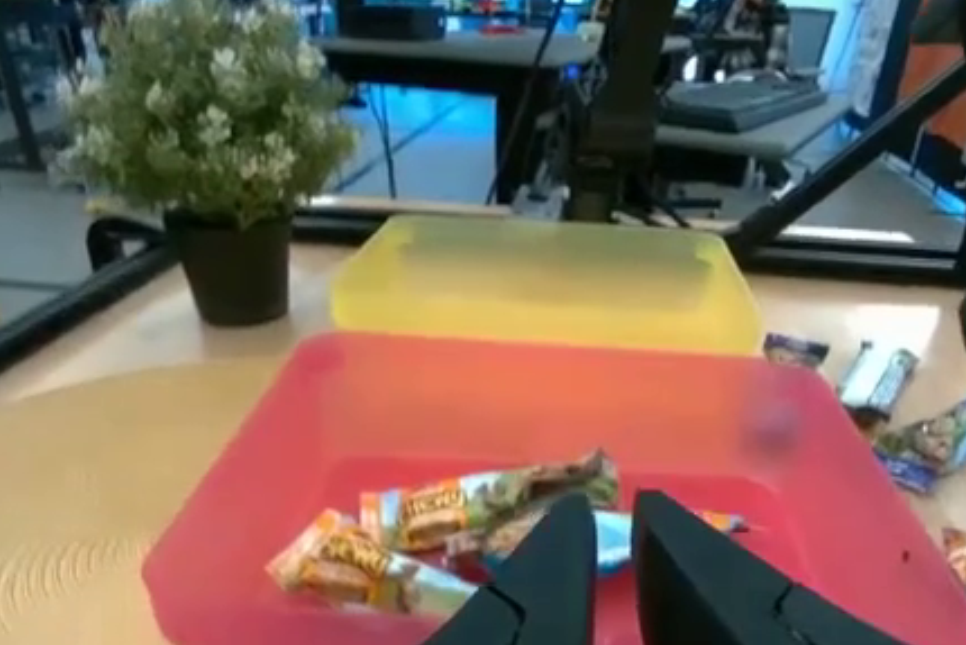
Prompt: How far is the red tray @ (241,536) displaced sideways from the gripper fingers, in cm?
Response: 12.4 left

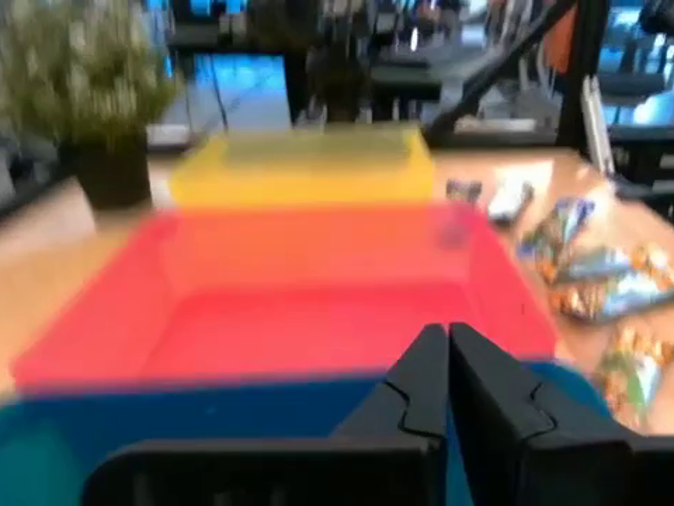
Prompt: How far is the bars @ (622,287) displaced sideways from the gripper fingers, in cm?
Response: 16.2 right

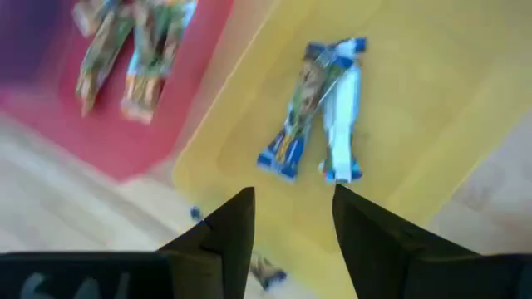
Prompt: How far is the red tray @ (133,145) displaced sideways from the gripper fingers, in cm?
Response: 16.1 left

